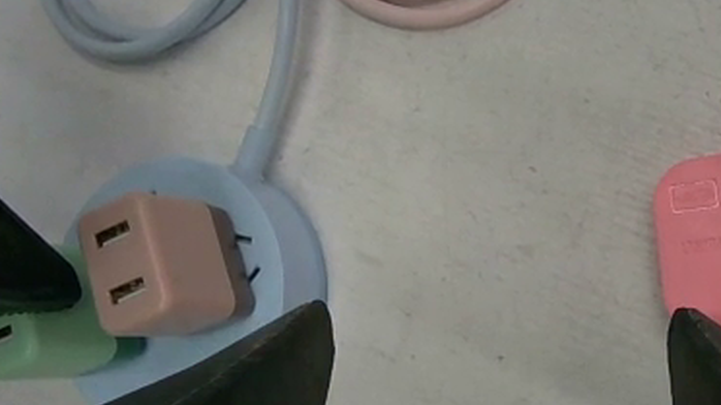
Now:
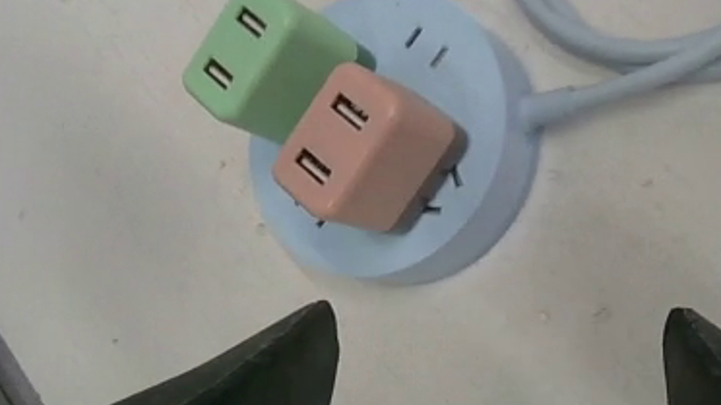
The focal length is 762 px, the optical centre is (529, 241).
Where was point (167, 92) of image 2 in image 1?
out of view
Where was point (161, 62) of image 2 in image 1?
out of view
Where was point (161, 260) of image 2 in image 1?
out of view
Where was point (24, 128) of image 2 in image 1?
out of view
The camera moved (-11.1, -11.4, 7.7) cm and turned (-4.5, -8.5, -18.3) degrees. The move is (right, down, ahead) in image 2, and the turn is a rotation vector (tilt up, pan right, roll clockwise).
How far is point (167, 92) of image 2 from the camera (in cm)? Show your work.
Match in image 1: out of view, so can't triangulate
Depth by eye ≈ 32.9 cm
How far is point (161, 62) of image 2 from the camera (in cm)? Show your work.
Match in image 1: out of view, so can't triangulate
Depth by eye ≈ 33.3 cm
